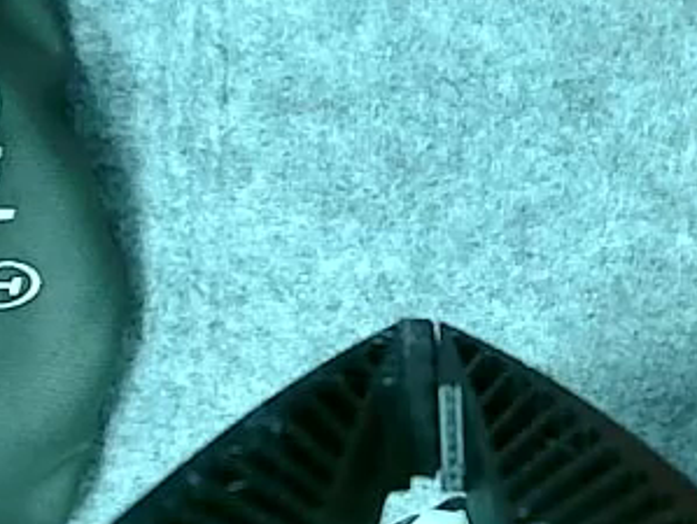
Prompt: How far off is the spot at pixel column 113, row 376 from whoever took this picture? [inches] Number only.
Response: 9.3

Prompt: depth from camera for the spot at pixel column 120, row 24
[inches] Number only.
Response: 8.0

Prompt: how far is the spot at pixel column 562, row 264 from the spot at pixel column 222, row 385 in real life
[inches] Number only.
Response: 3.2

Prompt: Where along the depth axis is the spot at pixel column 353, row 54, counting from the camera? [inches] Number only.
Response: 7.9

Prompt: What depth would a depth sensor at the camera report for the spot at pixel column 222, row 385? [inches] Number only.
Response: 9.5

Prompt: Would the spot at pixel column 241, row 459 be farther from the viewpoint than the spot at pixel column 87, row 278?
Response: no

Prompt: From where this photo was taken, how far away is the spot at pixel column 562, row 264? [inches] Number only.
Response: 8.6

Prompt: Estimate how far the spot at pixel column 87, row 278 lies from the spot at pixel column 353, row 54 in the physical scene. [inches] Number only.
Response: 2.7

